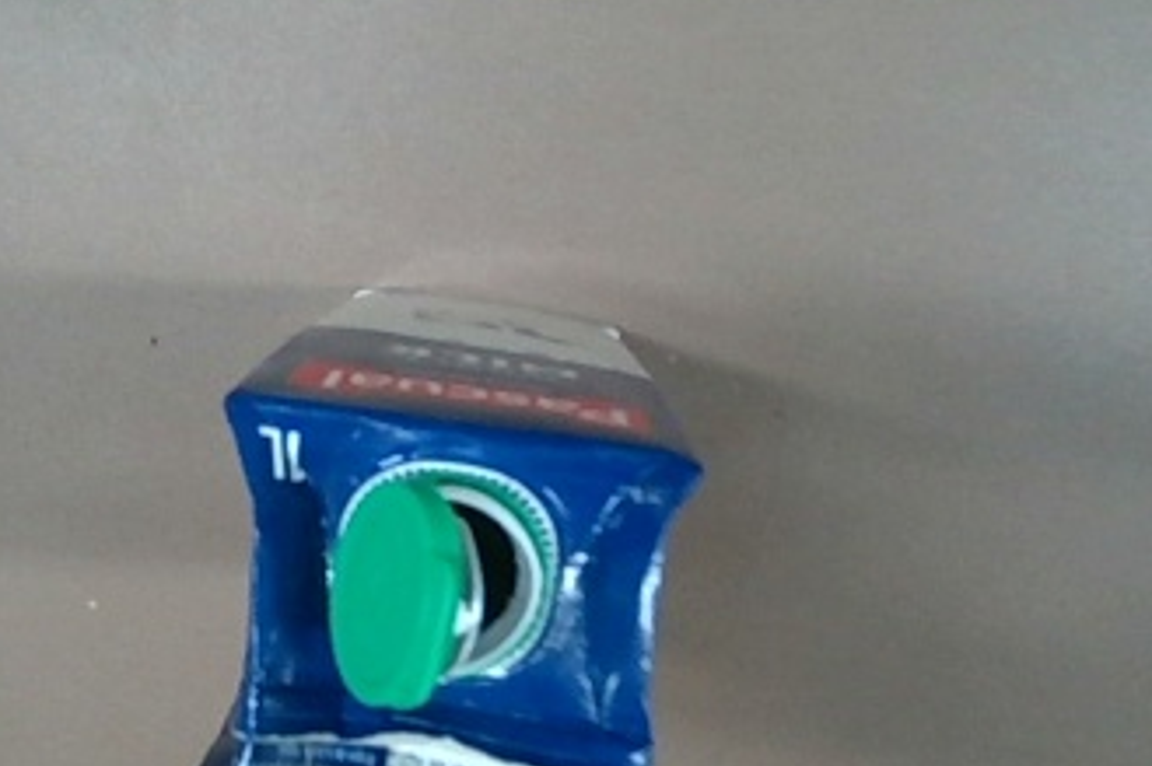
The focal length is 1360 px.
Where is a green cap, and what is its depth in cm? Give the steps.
Position in the image: (404, 540)
Edge pixels: (400, 480), (400, 708)
Apparent span = 708 - 480 = 228 px
Real span ≈ 2.9 cm
Depth = focal length × real span / apparent span = 1360 × 2.9 / 228 = 17.3 cm
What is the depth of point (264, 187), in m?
0.38
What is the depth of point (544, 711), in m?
0.20
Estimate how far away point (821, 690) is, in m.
0.40
